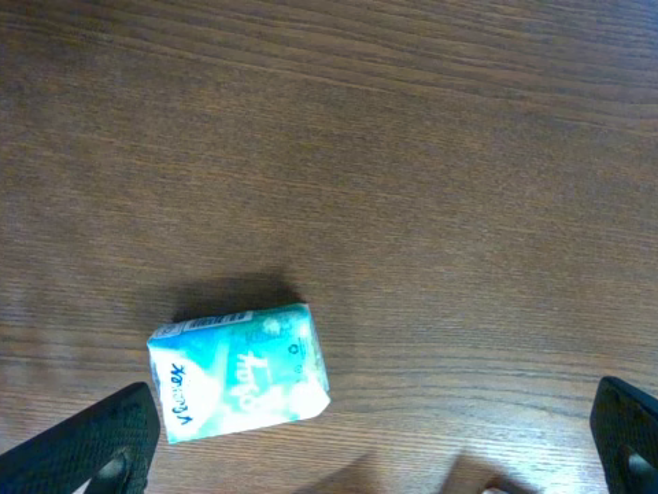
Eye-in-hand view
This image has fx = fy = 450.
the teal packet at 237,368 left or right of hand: left
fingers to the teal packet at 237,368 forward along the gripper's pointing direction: 8.6cm
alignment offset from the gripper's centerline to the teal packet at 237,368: left: 6.3cm; down: 6.6cm
